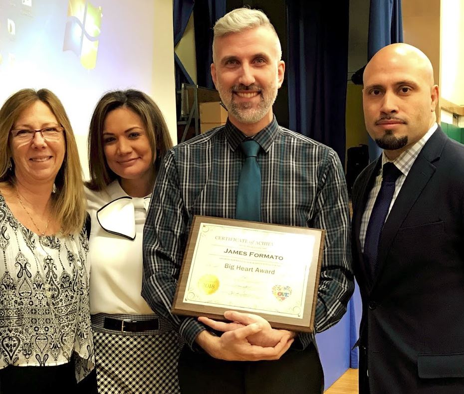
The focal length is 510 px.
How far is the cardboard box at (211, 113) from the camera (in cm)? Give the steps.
Edges: (199, 112), (227, 112)
Real span ≈ 24.3 cm
Span in the image = 227 - 199 = 28 px
Distance = focal length · real span / span in the image = 510 · 24.3 / 28 = 442.6 cm
